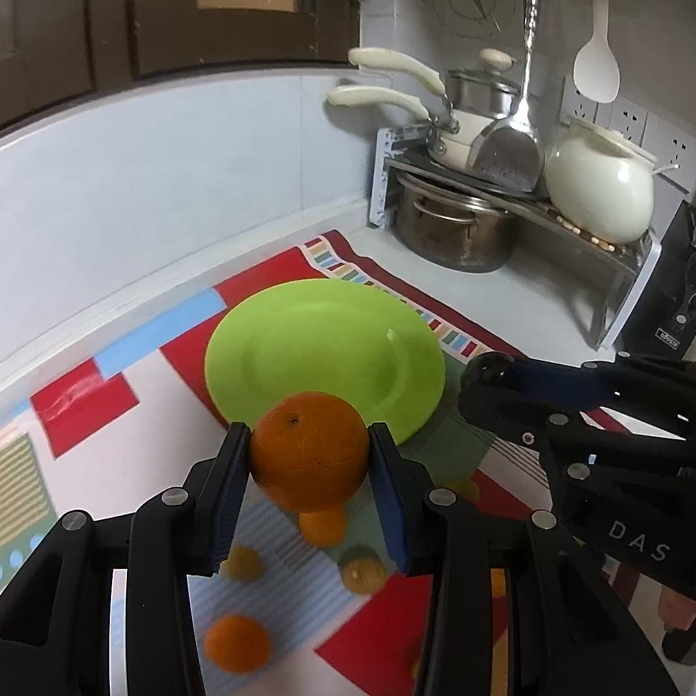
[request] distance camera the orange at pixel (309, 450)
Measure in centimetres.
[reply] I'd say 10 cm.
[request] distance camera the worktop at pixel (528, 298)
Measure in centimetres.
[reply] I'd say 42 cm.
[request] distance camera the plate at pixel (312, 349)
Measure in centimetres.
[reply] I'd say 34 cm.
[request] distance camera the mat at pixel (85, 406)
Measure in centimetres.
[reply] I'd say 29 cm.
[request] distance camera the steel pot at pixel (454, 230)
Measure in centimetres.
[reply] I'd say 41 cm.
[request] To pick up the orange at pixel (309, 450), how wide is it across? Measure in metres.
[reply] My estimate is 0.04 m.
